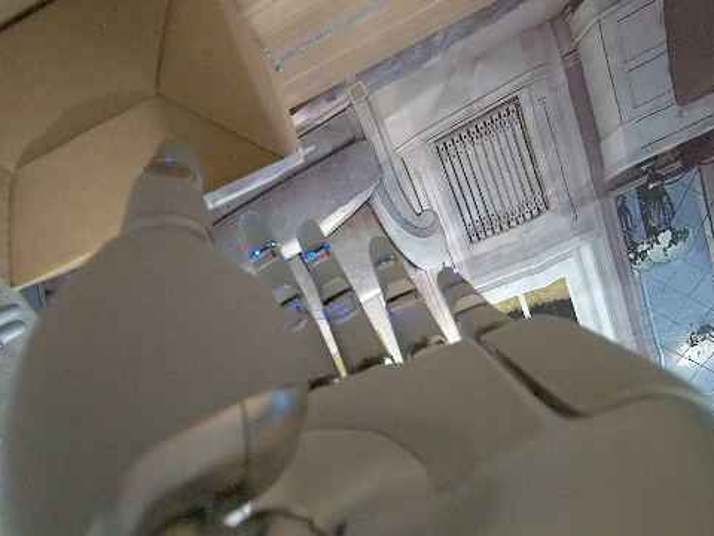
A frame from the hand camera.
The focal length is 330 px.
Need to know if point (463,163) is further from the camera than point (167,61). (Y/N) Y
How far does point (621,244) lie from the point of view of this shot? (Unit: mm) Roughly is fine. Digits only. 622
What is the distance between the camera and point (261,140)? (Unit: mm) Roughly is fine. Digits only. 138
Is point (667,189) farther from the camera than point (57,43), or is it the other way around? point (667,189)
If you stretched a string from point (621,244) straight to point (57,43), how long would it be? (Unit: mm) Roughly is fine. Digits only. 760
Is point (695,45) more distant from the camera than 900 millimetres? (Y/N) N
